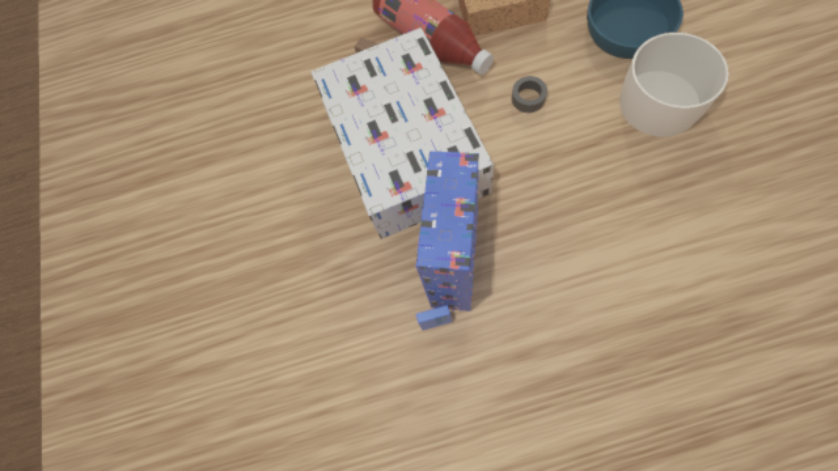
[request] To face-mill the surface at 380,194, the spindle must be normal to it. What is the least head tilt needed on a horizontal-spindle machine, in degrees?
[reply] ~90 deg
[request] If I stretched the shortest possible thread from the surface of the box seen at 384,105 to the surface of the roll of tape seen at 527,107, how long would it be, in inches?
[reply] ~3 inches
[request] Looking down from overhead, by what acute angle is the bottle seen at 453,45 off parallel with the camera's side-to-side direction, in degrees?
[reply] ~44 deg
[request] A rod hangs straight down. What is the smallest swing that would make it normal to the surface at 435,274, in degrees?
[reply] ~89 deg
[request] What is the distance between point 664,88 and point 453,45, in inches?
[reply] ~12 inches
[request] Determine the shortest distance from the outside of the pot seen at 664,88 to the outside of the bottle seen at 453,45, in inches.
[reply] ~7 inches
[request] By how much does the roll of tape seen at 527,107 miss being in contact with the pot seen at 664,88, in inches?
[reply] ~4 inches
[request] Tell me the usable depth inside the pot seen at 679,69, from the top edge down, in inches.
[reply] ~3 inches
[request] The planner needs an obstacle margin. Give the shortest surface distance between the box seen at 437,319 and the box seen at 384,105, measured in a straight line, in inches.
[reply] ~5 inches
